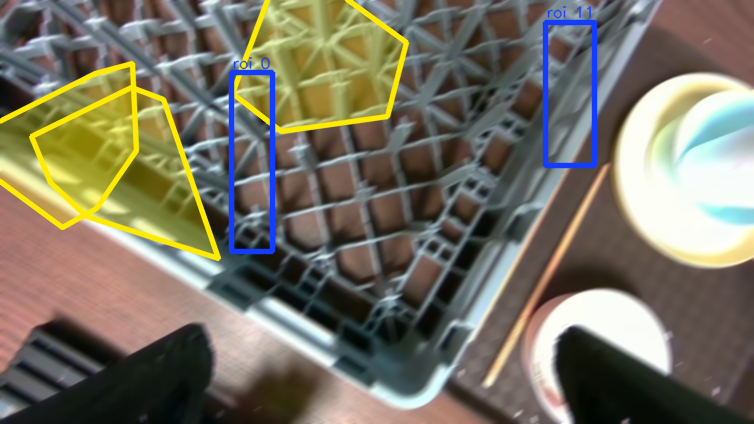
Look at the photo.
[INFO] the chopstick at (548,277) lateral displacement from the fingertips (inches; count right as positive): 6.1
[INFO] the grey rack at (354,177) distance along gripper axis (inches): 10.1
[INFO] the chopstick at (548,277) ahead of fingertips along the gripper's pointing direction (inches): 8.7
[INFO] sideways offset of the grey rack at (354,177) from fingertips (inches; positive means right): -0.9
